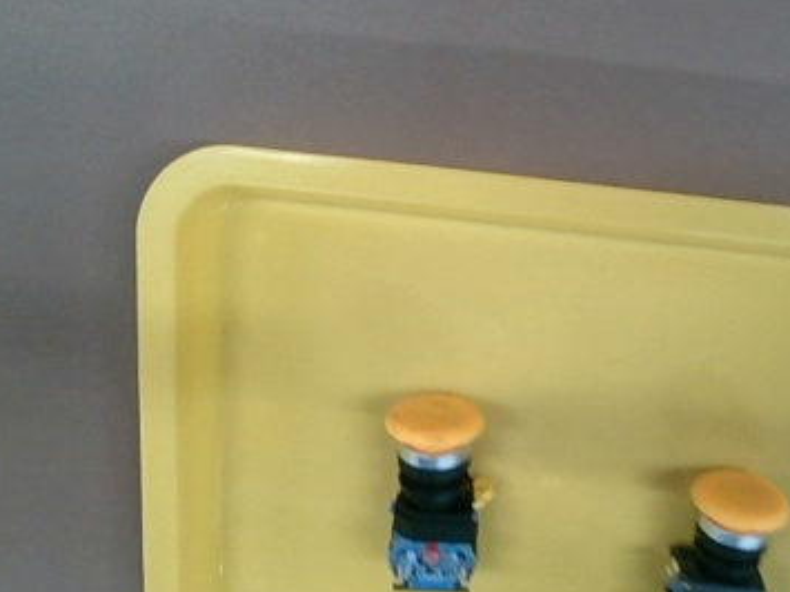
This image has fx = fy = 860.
- the round yellow-orange cap at 737,499 physical width: 0.037 m.
- estimated depth of the round yellow-orange cap at 737,499: 0.347 m.
- the yellow tray at 644,339 distance to camera: 0.350 m.
